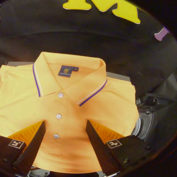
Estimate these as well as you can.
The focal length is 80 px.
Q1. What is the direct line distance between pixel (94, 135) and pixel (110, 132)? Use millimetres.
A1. 23

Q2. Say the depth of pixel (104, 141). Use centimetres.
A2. 8.1

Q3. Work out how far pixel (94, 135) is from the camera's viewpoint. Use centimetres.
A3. 9.9

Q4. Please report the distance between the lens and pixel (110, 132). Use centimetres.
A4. 10.3

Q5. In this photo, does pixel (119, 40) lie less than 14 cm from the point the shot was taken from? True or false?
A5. false

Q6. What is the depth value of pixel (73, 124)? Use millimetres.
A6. 138

